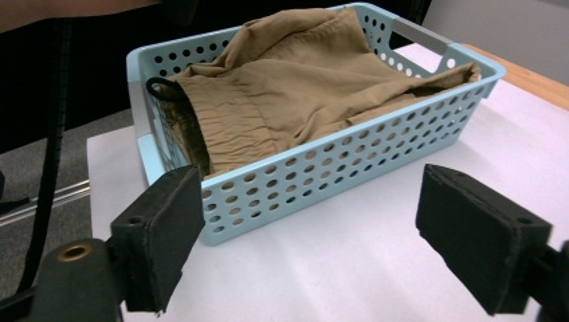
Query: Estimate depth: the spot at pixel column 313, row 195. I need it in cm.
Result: 24.3 cm.
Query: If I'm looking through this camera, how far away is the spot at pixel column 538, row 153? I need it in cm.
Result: 28.7 cm.
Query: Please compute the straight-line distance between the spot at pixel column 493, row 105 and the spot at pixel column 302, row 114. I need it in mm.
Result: 263 mm.
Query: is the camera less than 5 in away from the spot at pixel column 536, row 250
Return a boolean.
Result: True
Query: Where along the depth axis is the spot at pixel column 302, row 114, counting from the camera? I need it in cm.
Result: 22.7 cm.
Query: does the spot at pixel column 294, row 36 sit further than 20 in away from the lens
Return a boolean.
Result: False
